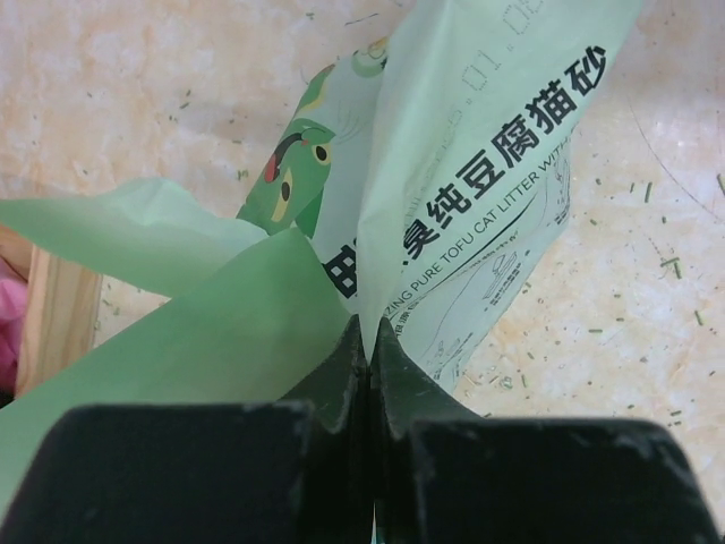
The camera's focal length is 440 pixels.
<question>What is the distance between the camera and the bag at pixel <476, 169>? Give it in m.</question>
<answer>0.13 m</answer>
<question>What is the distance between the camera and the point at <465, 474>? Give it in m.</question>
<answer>0.03 m</answer>
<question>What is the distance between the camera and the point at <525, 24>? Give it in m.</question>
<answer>0.11 m</answer>
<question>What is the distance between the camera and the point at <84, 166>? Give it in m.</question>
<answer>0.36 m</answer>
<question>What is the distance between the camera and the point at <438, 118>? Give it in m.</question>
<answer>0.11 m</answer>
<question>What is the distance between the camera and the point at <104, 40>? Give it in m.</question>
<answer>0.34 m</answer>
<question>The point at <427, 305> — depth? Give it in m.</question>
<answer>0.16 m</answer>
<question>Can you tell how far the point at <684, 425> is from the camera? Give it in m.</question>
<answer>0.29 m</answer>
